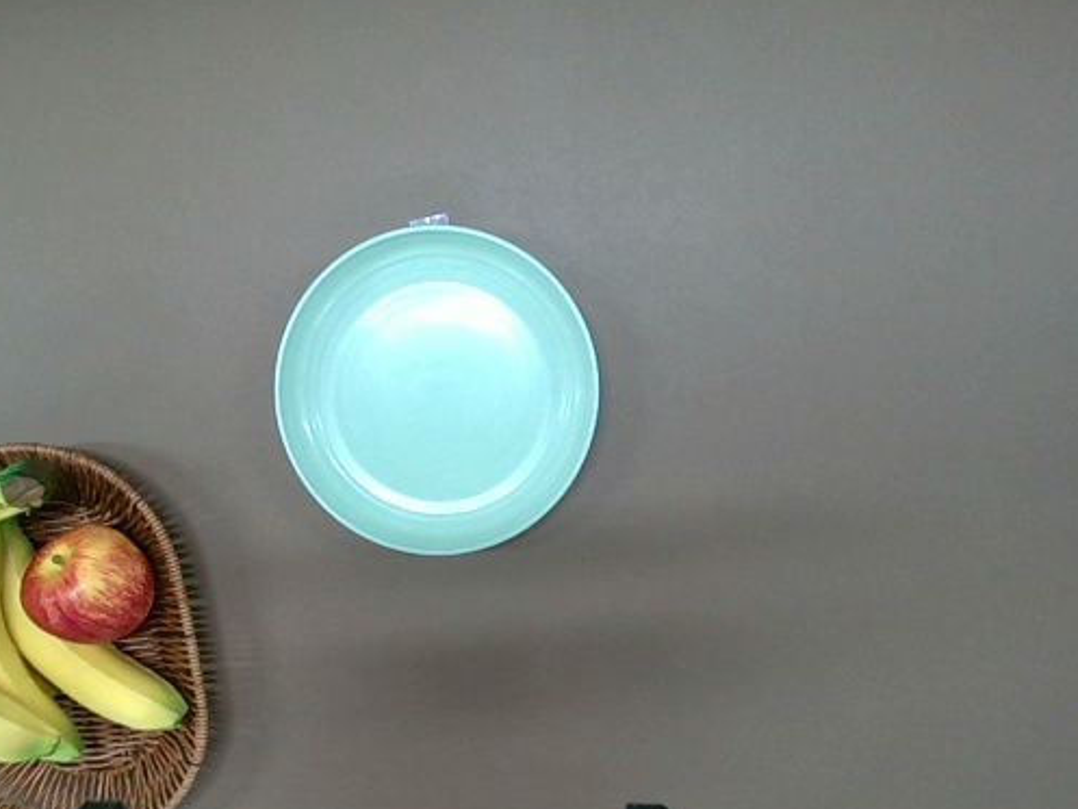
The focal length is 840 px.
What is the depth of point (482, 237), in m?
0.489
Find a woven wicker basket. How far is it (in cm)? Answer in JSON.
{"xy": [144, 771], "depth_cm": 58.1}
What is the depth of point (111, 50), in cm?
52.3
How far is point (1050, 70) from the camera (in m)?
0.464
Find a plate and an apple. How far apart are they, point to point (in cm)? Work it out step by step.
Plate: at (437, 369), depth ≈ 52.5 cm
Apple: at (90, 582), depth ≈ 50.5 cm
Gap across the image ≈ 24.7 cm
Depth gap = 52.5 - 50.5 = 2.0 cm
Distance = √(gap across the image² + depth gap²) = √(24.7² + 2.0²) = 24.8 cm
